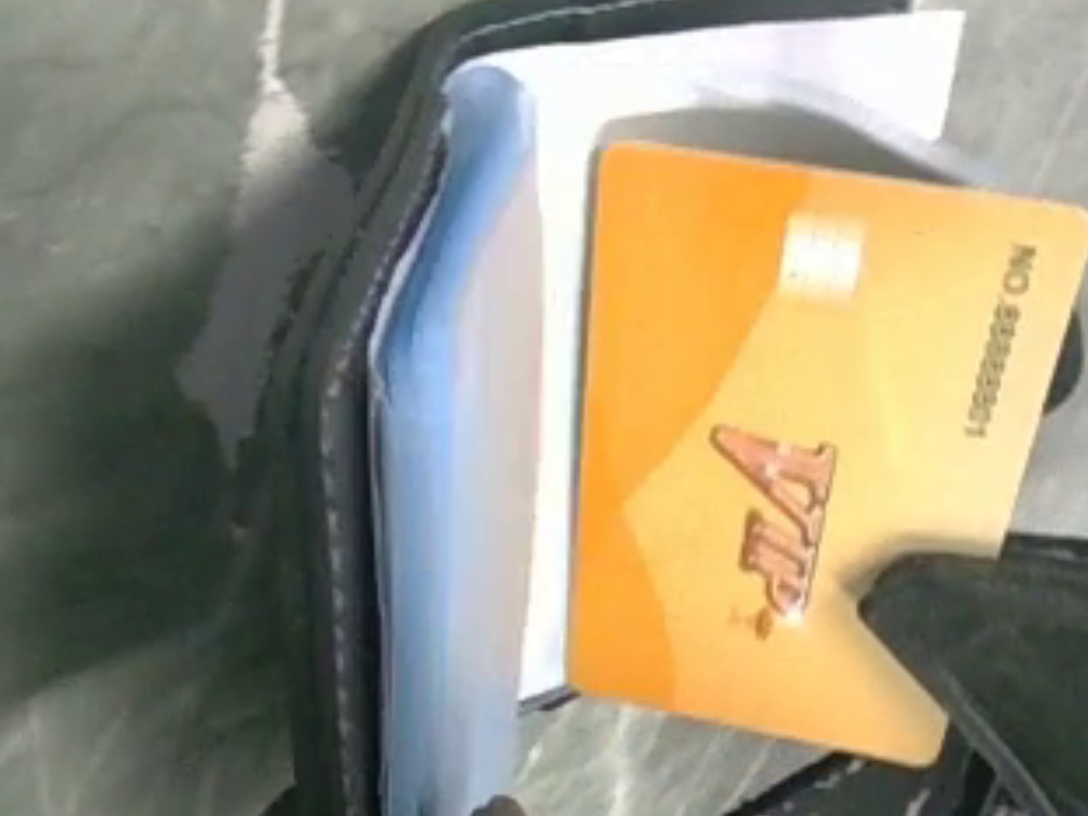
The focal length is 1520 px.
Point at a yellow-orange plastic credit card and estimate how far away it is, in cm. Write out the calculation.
Location: (823, 330)
Endpoints: (584, 419), (1016, 488)
Span in the image = √((1016 − 584)² + (488 − 419)²) = 437 px
True span ≈ 5.3 cm
Depth = focal length × true span ÷ span in the image = 1520 × 5.3 ÷ 437 = 18.4 cm
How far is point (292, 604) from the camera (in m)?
0.118
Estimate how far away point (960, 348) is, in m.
0.172
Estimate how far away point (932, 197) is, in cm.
16.3
